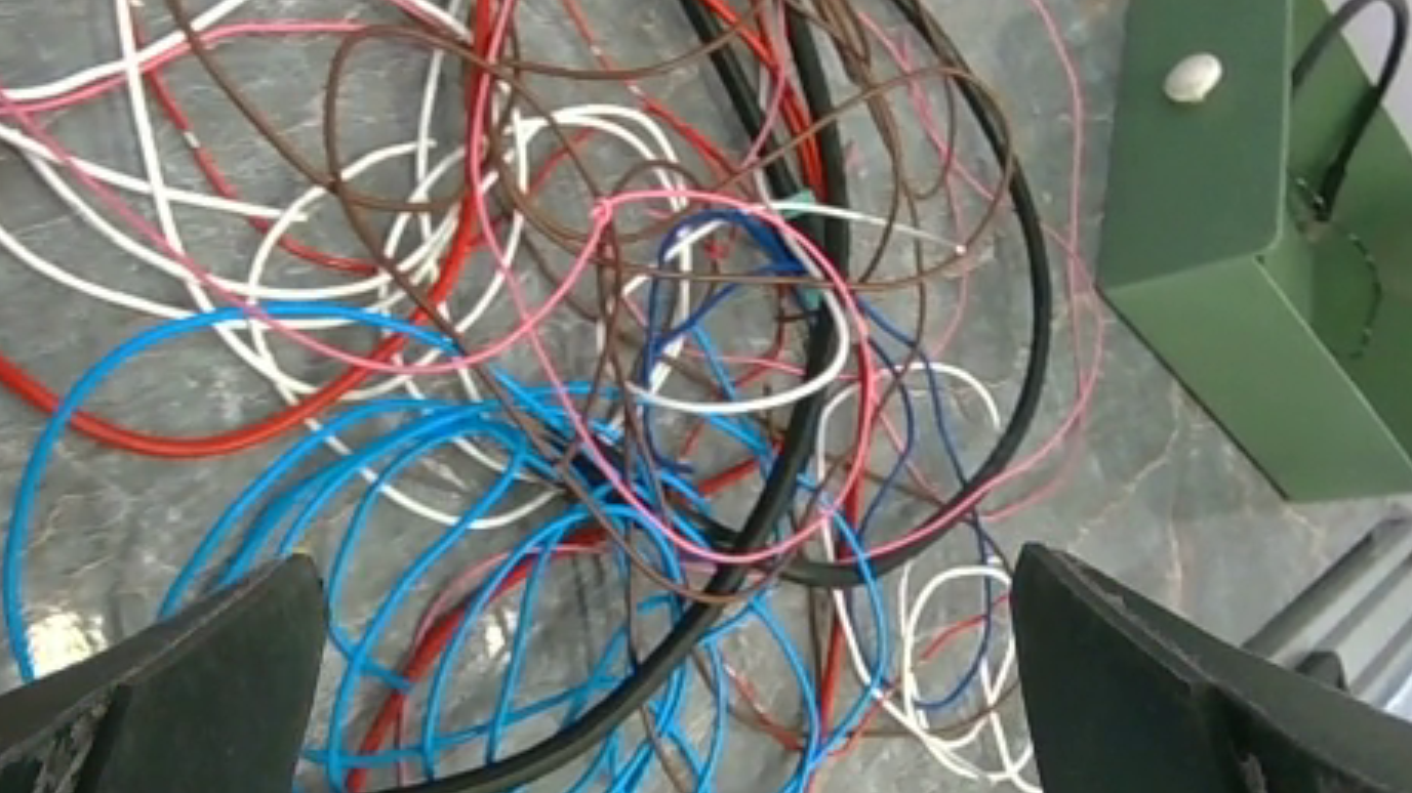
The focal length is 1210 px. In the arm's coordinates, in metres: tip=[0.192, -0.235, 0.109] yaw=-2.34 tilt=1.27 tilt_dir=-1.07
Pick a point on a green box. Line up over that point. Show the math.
Green box: at (1293, 324)
Going straight down, the gripper lands at: (388, 630)
Offset right in the picture ≈ 0.348 m
Offset up in the picture ≈ 0.134 m
Picture right, in the arm's axes = (cos(yaw), sin(yaw)) = (cos(-2.34), sin(-2.34)) = (-0.696, -0.718)
Picture up, in the arm's axes = (-sin(yaw), cos(yaw)) = (0.718, -0.696)
Move = offset right × picture right + offset up × picture up = 0.348 × (-0.696, -0.718) + 0.134 × (0.718, -0.696) = (-0.146, -0.343) m
Goal = tip + move = (0.192, -0.235) + (-0.146, -0.343) = (0.046, -0.578) m
Length of the move = √((-0.146)² + (-0.343)²) = 0.373 m
Already lined up (within 0.02 m)? 0.373 ≥ 0.02, so no
